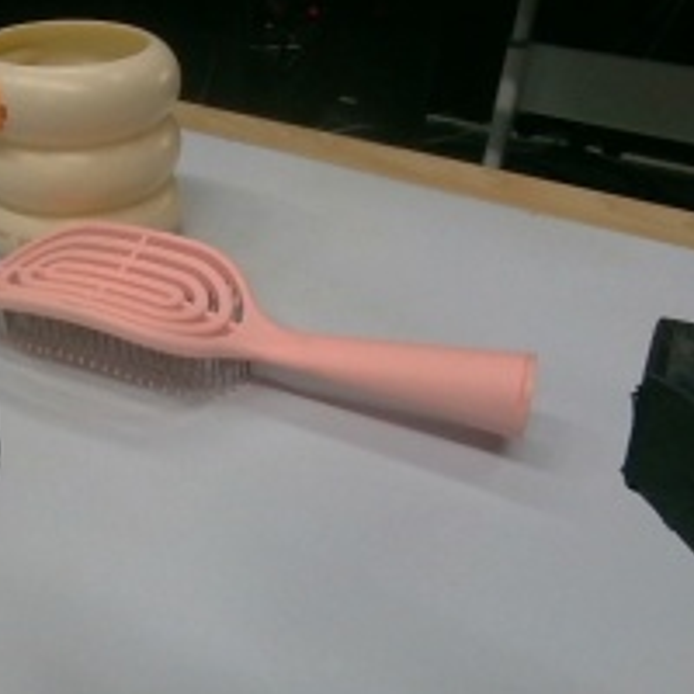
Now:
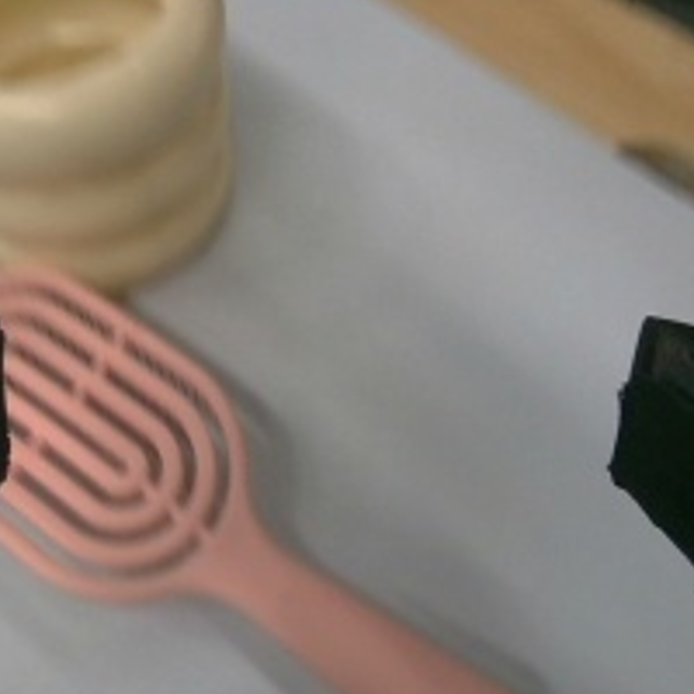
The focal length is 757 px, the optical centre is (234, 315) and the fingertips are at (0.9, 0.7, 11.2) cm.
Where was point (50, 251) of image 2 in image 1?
[71, 218]
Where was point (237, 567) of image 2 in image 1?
[260, 337]
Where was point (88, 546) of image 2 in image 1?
[157, 326]
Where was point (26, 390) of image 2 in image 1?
[84, 271]
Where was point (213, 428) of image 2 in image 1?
[225, 274]
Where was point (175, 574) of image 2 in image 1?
[216, 338]
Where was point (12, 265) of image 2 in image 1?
[48, 231]
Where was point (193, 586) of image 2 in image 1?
[233, 344]
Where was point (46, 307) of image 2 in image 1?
[85, 235]
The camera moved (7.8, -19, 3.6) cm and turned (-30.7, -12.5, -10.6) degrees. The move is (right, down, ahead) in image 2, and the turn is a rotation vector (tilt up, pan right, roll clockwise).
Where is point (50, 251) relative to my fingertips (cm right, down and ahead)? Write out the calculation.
In image 1: (71, 218)
Lens distortion: small
Corrected for the turn = (71, 218) rotated by (30.7, 12.5, 10.6) degrees = (292, -289)
Shift in y = -289 - 251 = -540 px
Pixels from centre = -289 - 315 = -604 px
Depth = (focal length × move down - pixels from centre × move ahead) / shift = (757 × (-19) - (-604) × 3.6) / (-540) = (-14383 - (-2174.4)) / (-540) = -12208.6 / (-540) = 22.6 cm
Right of the camera = (x - centre x) × depth / focal length = (50 - 234) × 22.6 / 757 = -5.5 cm
Down from the camera = (y - centre y) × depth / focal length = (251 - 315) × 22.6 / 757 = -1.9 cm
From the fingertips = (right, down, depth) - fingertips = (-5.5, -1.9, 22.6) - (0.9, 0.7, 11.2) = (-6.4, -2.6, 11.4) cm
Between the fingers? no
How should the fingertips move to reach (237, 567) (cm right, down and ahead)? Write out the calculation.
In image 1: (260, 337)
Lens distortion: small
Corrected for the turn = (260, 337) rotated by (30.7, 12.5, 10.6) degrees = (486, -88)
Shift in y = -88 - 567 = -655 px
Pixels from centre = -88 - 315 = -403 px
Depth = (focal length × move down - pixels from centre × move ahead) / shift = (757 × (-19) - (-403) × 3.6) / (-655) = (-14383 - (-1450.8)) / (-655) = -12932.2 / (-655) = 19.7 cm
Right of the camera = (x - centre x) × depth / focal length = (237 - 234) × 19.7 / 757 = 0.1 cm
Down from the camera = (y - centre y) × depth / focal length = (567 - 315) × 19.7 / 757 = 6.6 cm
From the fingertips = (right, down, depth) - fingertips = (0.1, 6.6, 19.7) - (0.9, 0.7, 11.2) = (-0.8, 5.9, 8.5) cm
Between the fingers? no
